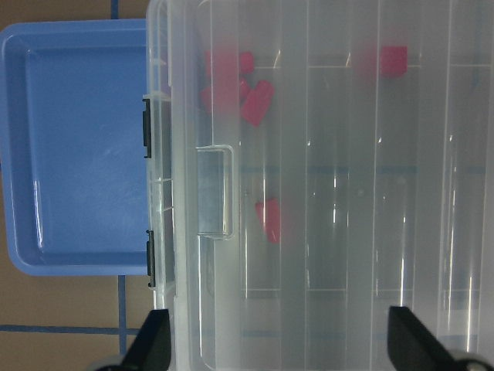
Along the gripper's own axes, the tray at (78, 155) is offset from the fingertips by 10 inches to the left, 2 inches up and 13 inches forward.
